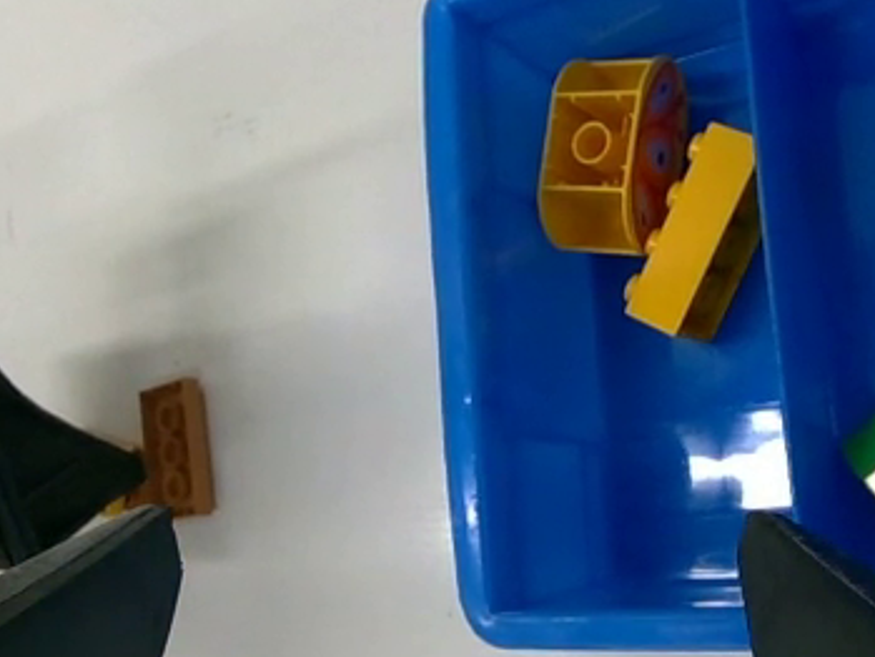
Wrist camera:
Imagine someone sliding the brown lego at column 179, row 482 over to the yellow lego at column 618, row 114. Right or left, in the image?
A. right
B. left
A
Select up or down. In the frame, which way is the yellow lego at column 618, row 114 from the brown lego at column 179, row 482?
A. down
B. up
B
